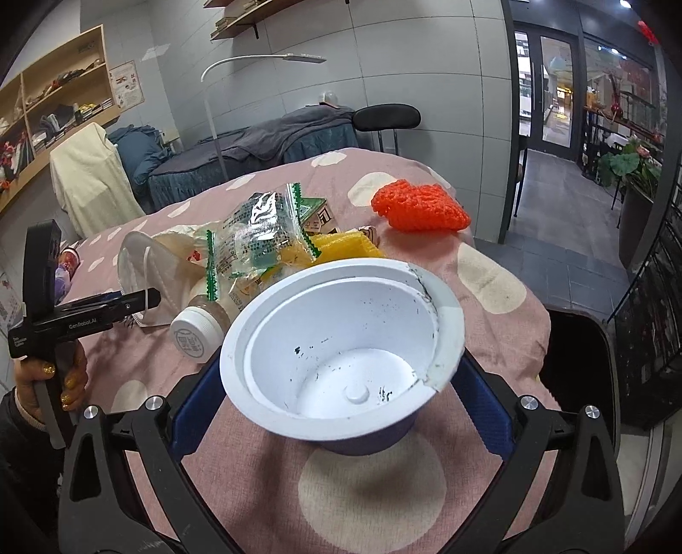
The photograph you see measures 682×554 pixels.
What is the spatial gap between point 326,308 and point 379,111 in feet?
4.052

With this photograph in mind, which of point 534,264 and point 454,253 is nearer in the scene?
point 454,253

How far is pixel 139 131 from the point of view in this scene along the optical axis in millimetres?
1761

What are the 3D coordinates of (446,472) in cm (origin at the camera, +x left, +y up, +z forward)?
(-4.9, -9.4, 9.2)

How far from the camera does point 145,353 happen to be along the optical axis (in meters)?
0.191

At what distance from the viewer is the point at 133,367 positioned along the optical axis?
178mm

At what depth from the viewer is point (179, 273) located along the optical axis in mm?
207

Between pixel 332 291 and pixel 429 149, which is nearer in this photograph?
pixel 332 291

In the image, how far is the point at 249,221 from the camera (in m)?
0.163

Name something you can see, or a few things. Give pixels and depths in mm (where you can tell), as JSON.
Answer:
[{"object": "clear wrapper", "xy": [256, 243]}, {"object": "black bin", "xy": [584, 354]}, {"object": "purple yogurt cup", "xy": [341, 354], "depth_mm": 127}, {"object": "black wire rack", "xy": [652, 333]}]

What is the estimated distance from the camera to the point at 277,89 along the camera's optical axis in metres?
1.346

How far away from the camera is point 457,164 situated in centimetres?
113.1

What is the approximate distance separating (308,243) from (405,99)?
1.263 m

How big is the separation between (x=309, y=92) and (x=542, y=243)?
163.9cm

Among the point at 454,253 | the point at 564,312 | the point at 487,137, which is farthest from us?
the point at 487,137

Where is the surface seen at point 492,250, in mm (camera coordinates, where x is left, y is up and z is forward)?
(-795, 136, 1240)

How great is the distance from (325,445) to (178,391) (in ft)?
0.225

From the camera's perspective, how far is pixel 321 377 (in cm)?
11.9
